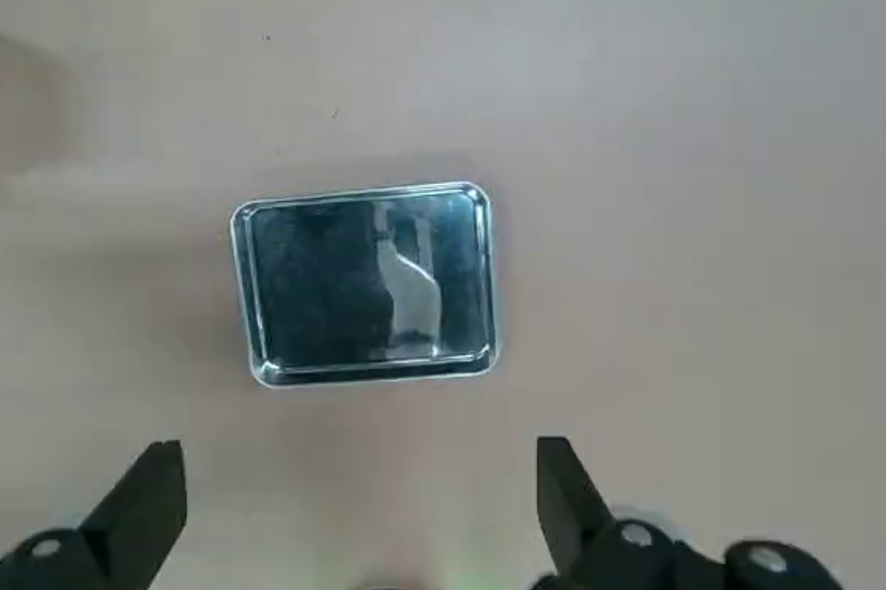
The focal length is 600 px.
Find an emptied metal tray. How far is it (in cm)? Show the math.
Pixel: (368, 284)
Opposite edges: (240, 292), (492, 276)
Size in the image = sqrt((492 - 240)**2 + (292 - 276)**2) = 253 px
Real size ~ 26.7 cm
Depth = focal length * real size / size in the image = 600 * 26.7 / 253 = 63.3 cm
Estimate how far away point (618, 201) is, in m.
0.609
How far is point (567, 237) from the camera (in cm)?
61.8
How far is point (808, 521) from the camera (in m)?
0.657
